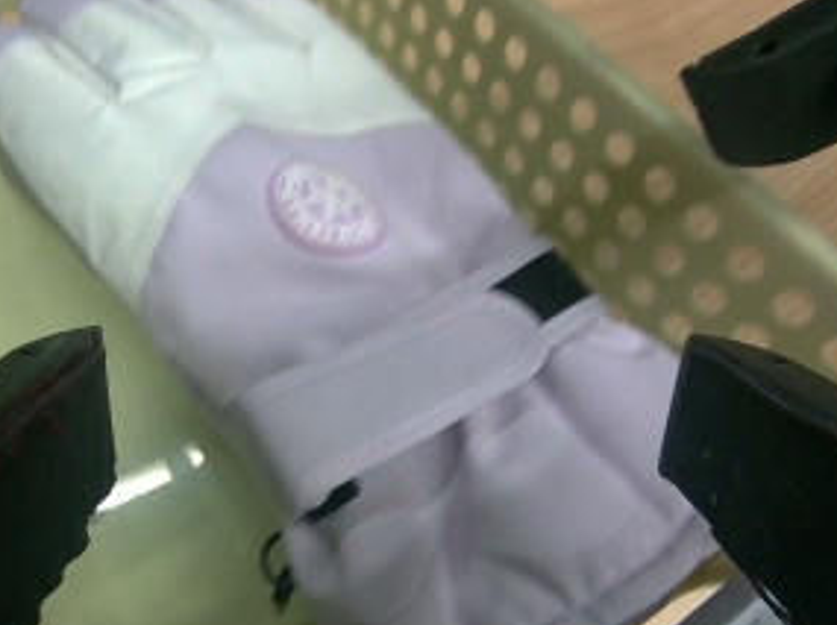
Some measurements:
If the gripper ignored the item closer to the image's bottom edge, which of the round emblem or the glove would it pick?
the round emblem
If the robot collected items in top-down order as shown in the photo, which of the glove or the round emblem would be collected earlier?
the round emblem
